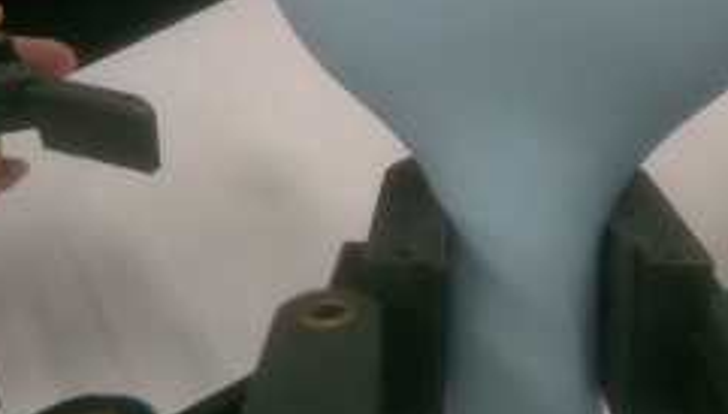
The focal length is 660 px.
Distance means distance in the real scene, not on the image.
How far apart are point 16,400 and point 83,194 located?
111 millimetres

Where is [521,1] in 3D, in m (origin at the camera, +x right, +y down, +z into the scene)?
(0.017, -0.022, 0.068)

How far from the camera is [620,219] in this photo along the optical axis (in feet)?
0.259

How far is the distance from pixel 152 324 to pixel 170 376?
0.028 meters

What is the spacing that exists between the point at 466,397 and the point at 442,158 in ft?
0.098

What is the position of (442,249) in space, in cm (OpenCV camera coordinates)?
(0.9, 0.5, 7.7)

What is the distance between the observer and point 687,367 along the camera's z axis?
0.071 metres

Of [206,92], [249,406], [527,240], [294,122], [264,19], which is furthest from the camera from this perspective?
[264,19]

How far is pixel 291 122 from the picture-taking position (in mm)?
337

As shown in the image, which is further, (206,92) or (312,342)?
(206,92)

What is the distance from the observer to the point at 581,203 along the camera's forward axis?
0.256 ft

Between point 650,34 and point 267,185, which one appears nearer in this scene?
point 650,34

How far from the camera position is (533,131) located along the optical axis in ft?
0.250

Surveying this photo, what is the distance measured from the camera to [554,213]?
0.255 ft

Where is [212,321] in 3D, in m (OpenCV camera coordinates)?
(-0.055, 0.042, 0.257)

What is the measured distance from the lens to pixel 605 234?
81 millimetres

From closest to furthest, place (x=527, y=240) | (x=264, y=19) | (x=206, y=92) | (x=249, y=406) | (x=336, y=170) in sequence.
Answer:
(x=249, y=406)
(x=527, y=240)
(x=336, y=170)
(x=206, y=92)
(x=264, y=19)

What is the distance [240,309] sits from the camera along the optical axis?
25.7 centimetres

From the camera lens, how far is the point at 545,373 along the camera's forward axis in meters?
0.079

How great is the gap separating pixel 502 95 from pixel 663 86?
19 millimetres

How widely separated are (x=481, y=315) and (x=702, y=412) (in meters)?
0.027

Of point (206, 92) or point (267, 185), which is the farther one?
point (206, 92)
